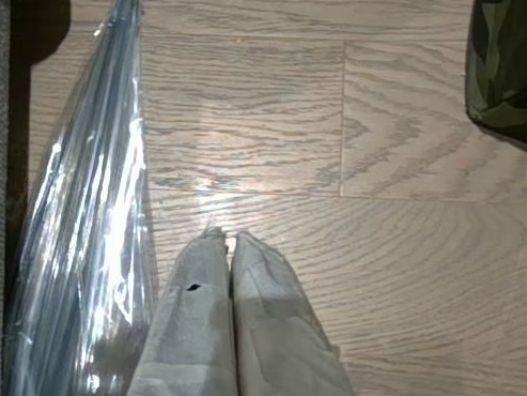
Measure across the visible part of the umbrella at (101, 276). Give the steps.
Actual size ~ 10.9 cm
Edges: (20, 260), (153, 286)
Size in the image = sqrt((153 - 20)**2 + (286 - 260)**2) = 136 px
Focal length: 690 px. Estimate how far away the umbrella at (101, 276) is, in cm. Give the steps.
Distance from the camera = focal length * actual size / size in the image = 690 * 10.9 / 136 = 55.3 cm
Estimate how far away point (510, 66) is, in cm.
51.2
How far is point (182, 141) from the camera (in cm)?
59.2
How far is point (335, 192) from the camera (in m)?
0.587
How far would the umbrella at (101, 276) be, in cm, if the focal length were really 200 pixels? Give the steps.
Distance from the camera = focal length * actual size / size in the image = 200 * 10.9 / 136 = 16.0 cm
